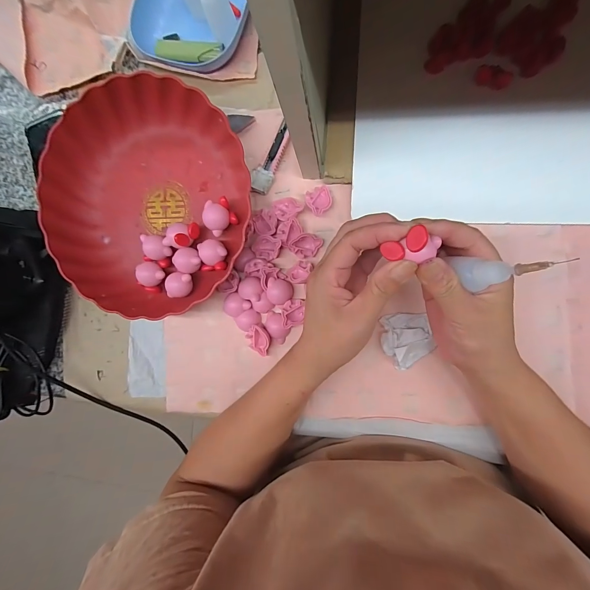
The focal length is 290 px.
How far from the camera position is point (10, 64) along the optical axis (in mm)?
413

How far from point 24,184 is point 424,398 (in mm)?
587

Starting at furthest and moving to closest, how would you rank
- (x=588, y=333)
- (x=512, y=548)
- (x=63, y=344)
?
(x=63, y=344) → (x=588, y=333) → (x=512, y=548)

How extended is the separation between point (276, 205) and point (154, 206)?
0.496 feet

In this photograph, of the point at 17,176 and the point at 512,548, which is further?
the point at 17,176

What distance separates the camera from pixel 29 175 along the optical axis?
16.14 inches

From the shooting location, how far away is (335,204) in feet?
1.08

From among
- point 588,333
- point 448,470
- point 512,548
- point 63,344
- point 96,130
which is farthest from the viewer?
point 63,344

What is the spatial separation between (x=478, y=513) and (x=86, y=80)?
62.6 cm

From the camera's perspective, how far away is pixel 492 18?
289 mm

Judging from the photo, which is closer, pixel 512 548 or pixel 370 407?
pixel 512 548

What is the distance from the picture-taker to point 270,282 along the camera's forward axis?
317mm

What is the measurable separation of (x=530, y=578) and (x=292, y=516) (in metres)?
0.14

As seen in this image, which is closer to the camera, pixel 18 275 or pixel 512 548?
pixel 512 548

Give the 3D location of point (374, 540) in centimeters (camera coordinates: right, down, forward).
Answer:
(5.3, 16.2, 19.2)

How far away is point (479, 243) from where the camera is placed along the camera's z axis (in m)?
0.21

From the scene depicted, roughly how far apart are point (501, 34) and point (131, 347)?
52.3cm

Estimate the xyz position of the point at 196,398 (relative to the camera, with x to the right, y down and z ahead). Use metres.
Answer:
(-0.117, 0.123, 0.347)

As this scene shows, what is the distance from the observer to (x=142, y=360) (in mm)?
354

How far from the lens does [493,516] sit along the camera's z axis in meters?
0.20

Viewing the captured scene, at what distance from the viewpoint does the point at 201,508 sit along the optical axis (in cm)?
24.0

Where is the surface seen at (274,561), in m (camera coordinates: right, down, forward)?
(-0.013, 0.168, 0.184)

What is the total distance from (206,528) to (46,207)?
37.3 centimetres
